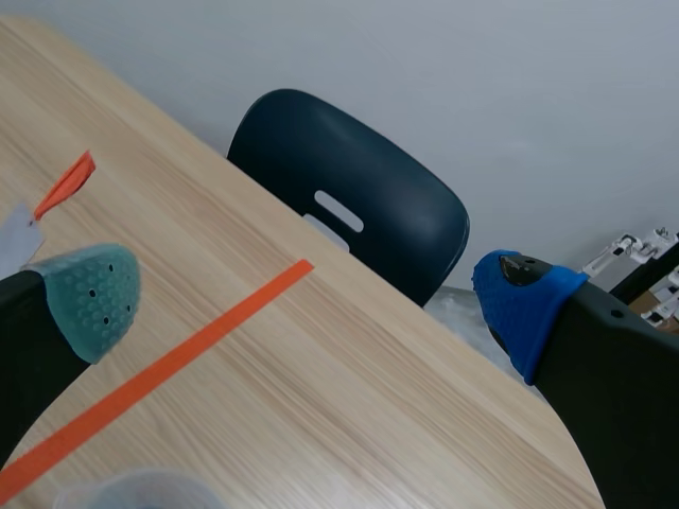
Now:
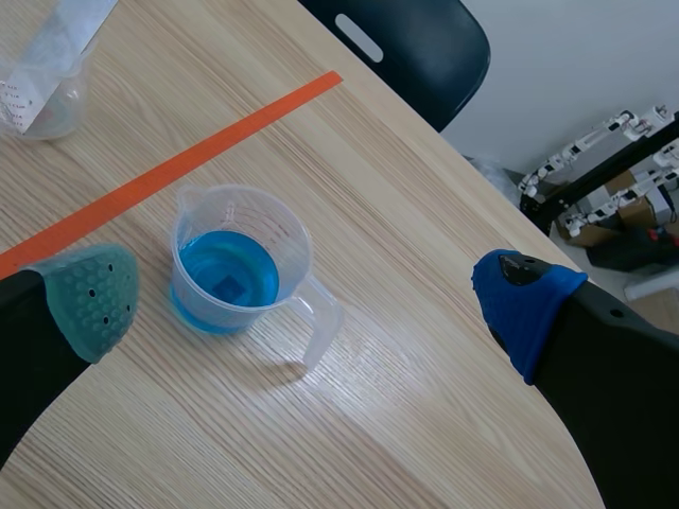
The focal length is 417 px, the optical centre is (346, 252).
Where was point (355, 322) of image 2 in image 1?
out of view
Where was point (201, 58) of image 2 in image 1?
[156, 269]
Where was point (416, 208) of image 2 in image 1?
[403, 412]
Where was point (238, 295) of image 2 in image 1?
out of view
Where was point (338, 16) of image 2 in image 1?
[317, 192]
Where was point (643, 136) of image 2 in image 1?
[651, 258]
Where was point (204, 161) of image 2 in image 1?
[142, 396]
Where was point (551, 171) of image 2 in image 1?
hidden
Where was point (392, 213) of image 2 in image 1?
[372, 425]
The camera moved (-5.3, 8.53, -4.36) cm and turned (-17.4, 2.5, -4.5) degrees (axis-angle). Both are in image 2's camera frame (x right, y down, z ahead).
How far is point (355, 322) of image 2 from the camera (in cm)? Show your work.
Match in image 1: out of view, so can't triangulate
Estimated depth ≈ 38.8 cm
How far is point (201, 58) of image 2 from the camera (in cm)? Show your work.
Match in image 1: (156, 269)
Lens distortion: small
Corrected for the turn = (156, 269) rotated by (17.4, -2.5, 4.5) degrees = (129, 122)
Shift in x = 129 − 201 = -72 px
Pixels from centre = 129 − 346 = -217 px
Depth = (focal length × move right − pixels from centre × move ahead) / shift = (417 × (-5.3) − (-217) × (-4.36)) / (-72) = (-2210.1 − 946.12) / (-72) = -3156.22 / (-72) = 43.8 cm
